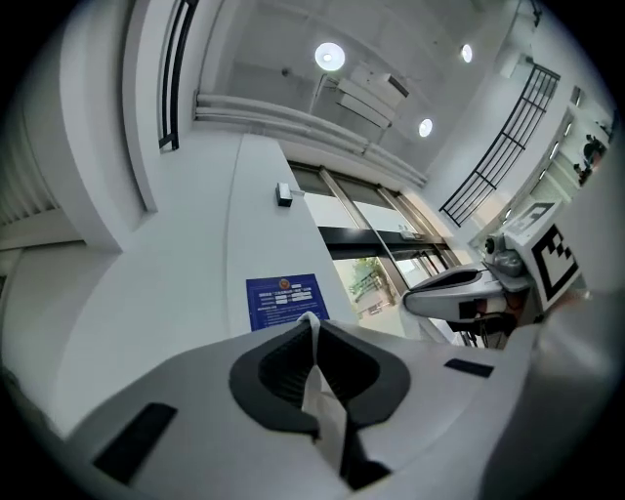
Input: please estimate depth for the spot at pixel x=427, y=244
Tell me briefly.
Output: Close to 2.17 metres.
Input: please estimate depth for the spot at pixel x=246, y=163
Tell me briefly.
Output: Close to 1.15 metres.
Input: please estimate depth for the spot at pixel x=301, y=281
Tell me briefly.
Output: Close to 0.62 metres.
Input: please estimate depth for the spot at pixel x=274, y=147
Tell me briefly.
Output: Close to 1.66 metres.
